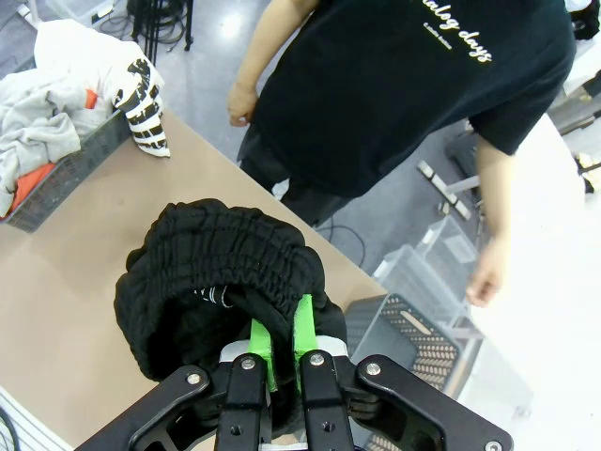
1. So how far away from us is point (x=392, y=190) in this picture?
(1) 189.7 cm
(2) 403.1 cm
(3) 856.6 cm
(1) 189.7 cm
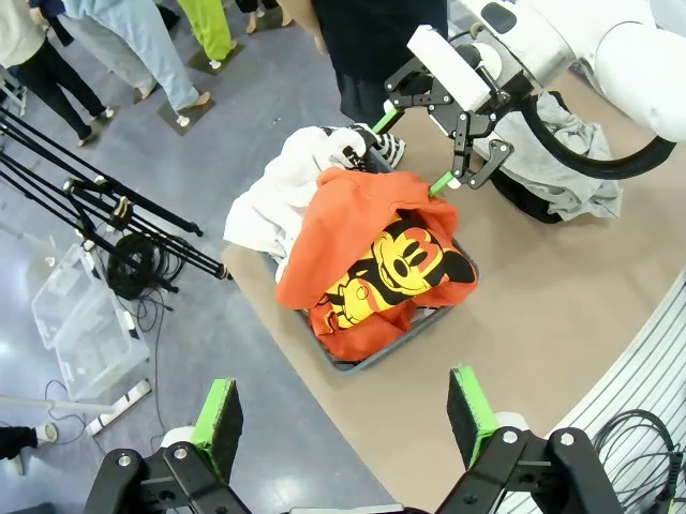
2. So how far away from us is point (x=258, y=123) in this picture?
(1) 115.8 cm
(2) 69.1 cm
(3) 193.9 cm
(3) 193.9 cm
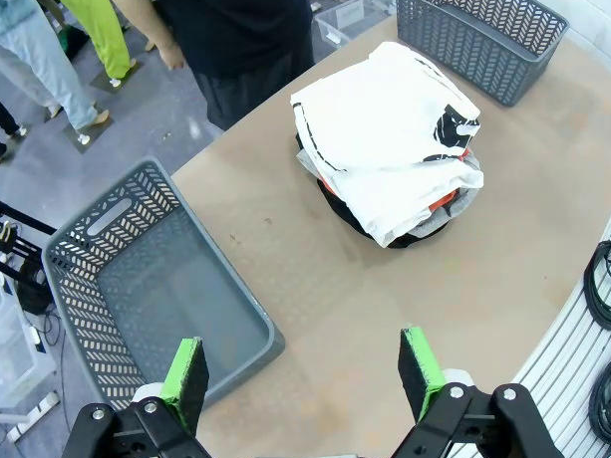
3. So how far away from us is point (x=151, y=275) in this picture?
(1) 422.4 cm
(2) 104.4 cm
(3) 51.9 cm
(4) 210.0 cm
(3) 51.9 cm
